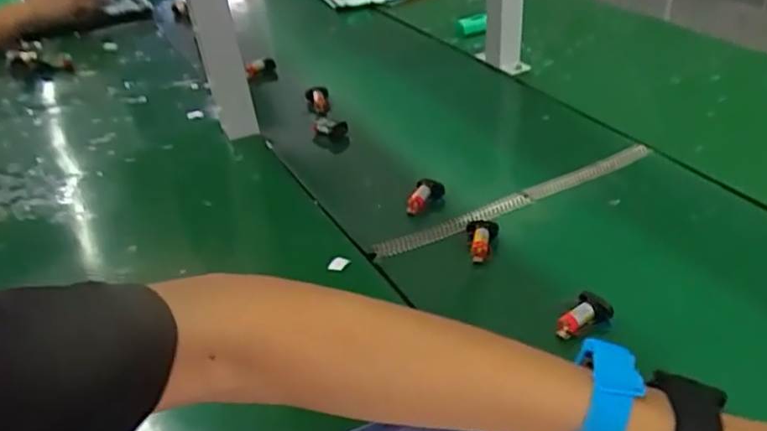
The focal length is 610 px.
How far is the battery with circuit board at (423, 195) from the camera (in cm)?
67.9
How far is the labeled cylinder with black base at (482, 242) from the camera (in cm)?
61.7
